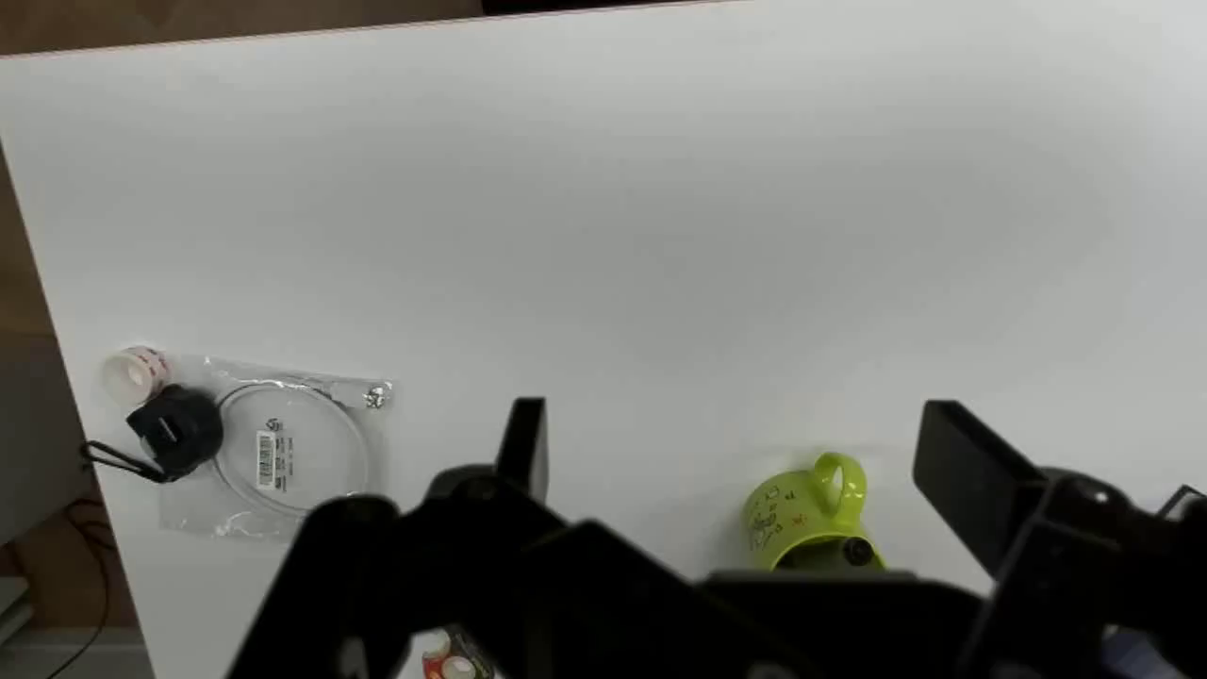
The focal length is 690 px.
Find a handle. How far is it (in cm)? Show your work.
Location: (832, 463)
Edge pixels: (830, 452), (858, 520)
Apparent size = √((858 - 830)² + (520 - 452)²) = 74 px
True size ≈ 5.2 cm
Depth = focal length × true size / apparent size = 690 × 5.2 / 74 = 48.5 cm
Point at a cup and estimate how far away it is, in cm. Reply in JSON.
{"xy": [806, 534], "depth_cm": 46.3}
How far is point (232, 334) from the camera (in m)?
0.537
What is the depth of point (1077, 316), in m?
0.507
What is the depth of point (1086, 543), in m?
0.094
